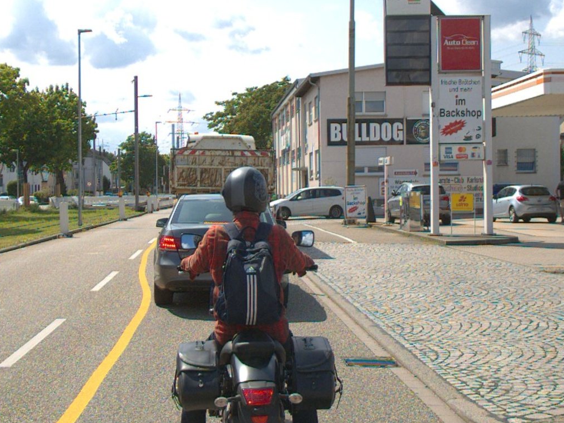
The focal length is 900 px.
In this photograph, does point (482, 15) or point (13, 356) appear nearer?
point (13, 356)

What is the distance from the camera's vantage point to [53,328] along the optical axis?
32.6 ft

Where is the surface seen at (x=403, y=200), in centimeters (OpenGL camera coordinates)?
(467, 39, -3480)

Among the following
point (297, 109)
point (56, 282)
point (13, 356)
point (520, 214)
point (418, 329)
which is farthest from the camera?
point (297, 109)

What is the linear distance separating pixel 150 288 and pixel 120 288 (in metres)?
0.47

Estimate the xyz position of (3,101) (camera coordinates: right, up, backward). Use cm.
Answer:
(-1824, 681, -5770)

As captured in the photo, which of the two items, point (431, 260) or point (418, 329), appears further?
point (431, 260)

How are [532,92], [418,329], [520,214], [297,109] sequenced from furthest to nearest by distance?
1. [297,109]
2. [520,214]
3. [532,92]
4. [418,329]

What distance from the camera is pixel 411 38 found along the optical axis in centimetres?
2572

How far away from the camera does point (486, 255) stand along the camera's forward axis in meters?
19.4

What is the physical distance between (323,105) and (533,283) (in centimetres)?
3655

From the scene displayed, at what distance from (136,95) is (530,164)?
29730mm

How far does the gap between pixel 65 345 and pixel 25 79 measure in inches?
2073

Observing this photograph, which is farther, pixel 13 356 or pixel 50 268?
pixel 50 268

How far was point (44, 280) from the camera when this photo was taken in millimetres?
15724

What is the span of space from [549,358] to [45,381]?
4.39 m

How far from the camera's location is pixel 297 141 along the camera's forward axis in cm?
6393

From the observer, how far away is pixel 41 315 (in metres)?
11.2

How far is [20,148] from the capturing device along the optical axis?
73.3 m

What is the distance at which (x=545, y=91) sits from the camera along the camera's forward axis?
29.1 metres

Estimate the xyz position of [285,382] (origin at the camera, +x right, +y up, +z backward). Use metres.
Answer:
(0.02, -0.81, -4.45)

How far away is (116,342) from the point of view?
9.11 meters

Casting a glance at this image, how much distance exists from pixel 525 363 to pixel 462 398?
1233 mm
